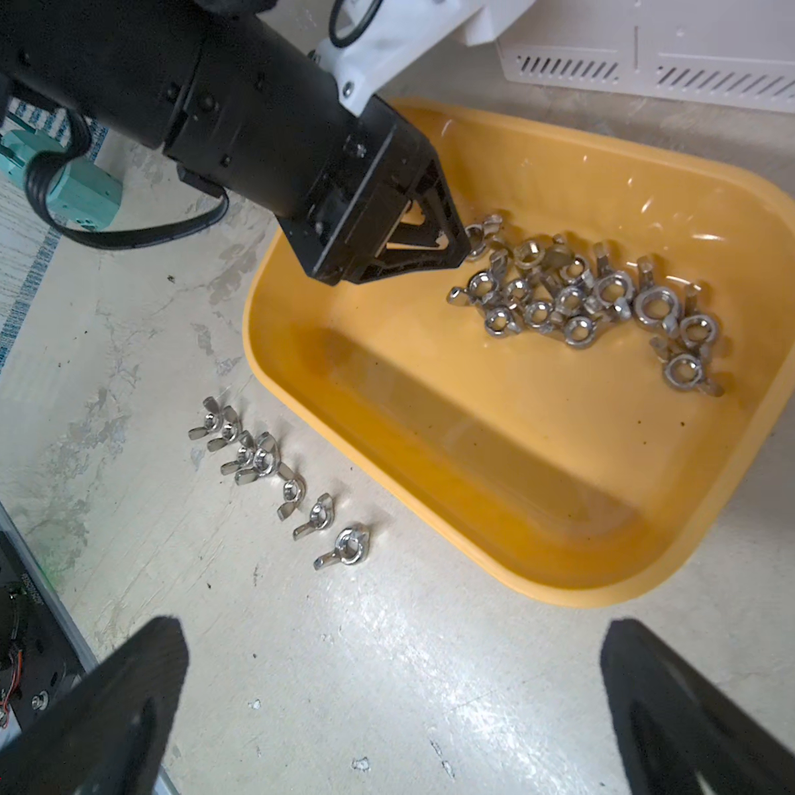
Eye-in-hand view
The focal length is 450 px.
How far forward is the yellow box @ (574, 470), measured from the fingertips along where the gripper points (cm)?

12

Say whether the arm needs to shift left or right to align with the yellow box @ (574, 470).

right

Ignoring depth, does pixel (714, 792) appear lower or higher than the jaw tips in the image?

lower

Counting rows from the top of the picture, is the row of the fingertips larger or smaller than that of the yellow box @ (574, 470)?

larger

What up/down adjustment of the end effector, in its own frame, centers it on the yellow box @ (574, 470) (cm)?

down 5

